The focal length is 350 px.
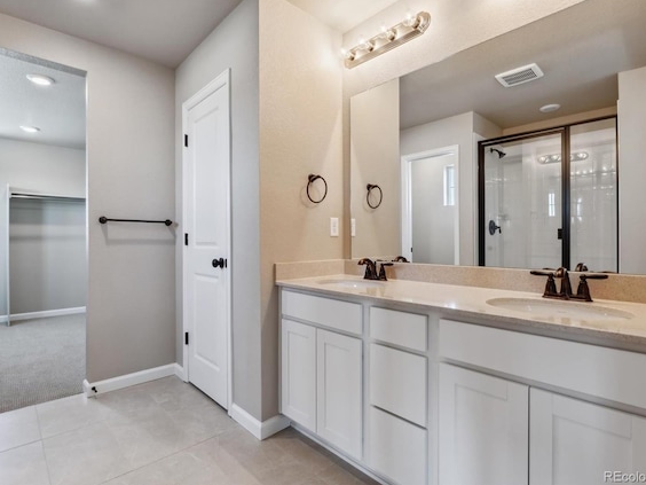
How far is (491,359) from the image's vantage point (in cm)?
117

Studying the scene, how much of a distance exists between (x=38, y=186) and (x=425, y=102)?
17.4ft

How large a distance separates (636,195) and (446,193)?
768mm

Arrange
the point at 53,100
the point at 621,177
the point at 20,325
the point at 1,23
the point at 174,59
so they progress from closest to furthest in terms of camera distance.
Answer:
the point at 621,177 < the point at 1,23 < the point at 174,59 < the point at 53,100 < the point at 20,325

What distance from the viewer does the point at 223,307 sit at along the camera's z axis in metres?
2.23

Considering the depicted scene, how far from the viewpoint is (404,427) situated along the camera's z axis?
1.41 metres

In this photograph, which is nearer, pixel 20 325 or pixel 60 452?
pixel 60 452

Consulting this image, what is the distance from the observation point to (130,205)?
261 cm

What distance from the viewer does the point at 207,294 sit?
2420 millimetres

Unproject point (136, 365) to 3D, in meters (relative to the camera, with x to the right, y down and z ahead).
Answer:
(-1.44, 0.95, 2.63)

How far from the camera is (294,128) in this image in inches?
81.9

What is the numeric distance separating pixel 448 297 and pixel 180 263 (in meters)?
2.13

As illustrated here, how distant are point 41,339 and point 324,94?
4.02 metres

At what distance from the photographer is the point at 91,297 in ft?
7.92

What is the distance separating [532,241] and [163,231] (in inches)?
101

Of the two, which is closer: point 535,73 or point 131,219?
point 535,73

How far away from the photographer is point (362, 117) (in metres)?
2.30

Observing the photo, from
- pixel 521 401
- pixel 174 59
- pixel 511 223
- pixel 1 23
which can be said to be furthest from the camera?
pixel 174 59

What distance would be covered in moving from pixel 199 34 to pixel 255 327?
2.01 metres

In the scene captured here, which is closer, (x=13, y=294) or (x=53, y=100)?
(x=53, y=100)

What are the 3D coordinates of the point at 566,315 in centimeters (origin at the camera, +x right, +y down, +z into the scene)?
(94, 28, 137)

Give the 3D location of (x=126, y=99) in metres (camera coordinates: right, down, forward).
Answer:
(-1.49, -1.09, 2.58)

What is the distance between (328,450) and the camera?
183 cm
